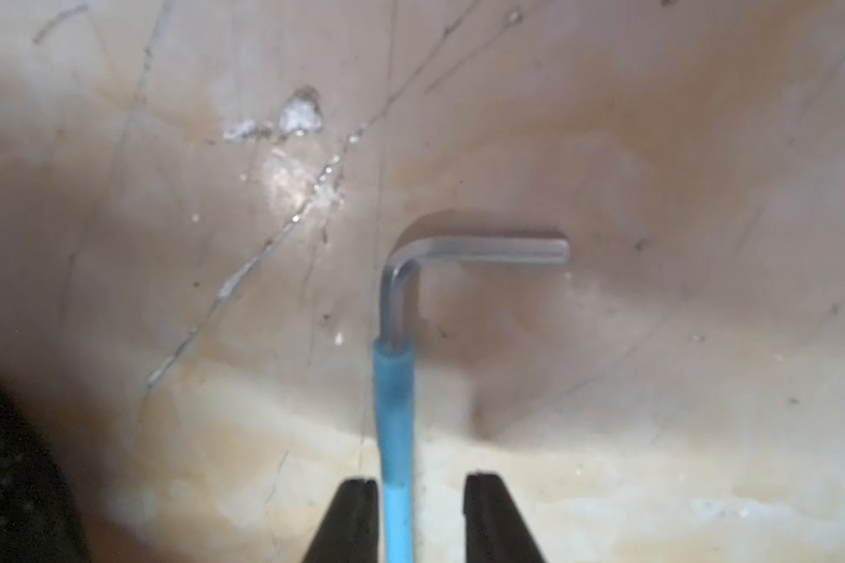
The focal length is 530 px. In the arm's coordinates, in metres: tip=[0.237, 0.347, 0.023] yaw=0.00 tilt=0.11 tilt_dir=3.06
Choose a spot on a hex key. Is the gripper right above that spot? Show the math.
Hex key: at (392, 400)
Spot straight below the gripper: (422, 455)
Gap right in the image ≈ -0.006 m
Gap up in the image ≈ 0.018 m
Image right, in the arm's axes = (cos(yaw), sin(yaw)) = (cos(0.00), sin(0.00)) = (1.000, 0.000)
Image up, in the arm's axes = (-sin(yaw), cos(yaw)) = (0.000, 1.000)
Move = gap right × image right + gap up × image up = -0.006 × (1.000, 0.000) + 0.018 × (0.000, 1.000) = (-0.006, 0.018) m
New position = tip + move = (0.237, 0.347) + (-0.006, 0.018) = (0.231, 0.365) m
Length of the move = √((-0.006)² + 0.018²) = 0.019 m
Lined up (within 0.02 m)? 0.019 < 0.02, so yes
